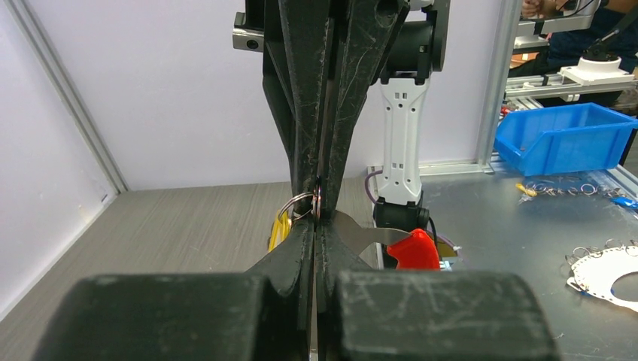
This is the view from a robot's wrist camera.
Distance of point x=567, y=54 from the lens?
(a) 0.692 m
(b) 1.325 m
(b)
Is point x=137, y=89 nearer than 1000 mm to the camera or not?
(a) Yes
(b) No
(a)
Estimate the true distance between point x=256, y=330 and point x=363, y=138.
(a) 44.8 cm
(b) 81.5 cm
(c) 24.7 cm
(b)
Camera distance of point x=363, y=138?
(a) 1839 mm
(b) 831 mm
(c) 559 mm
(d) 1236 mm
(b)
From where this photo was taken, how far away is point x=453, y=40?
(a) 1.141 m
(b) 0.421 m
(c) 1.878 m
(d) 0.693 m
(d)
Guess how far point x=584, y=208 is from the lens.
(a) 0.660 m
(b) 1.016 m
(a)
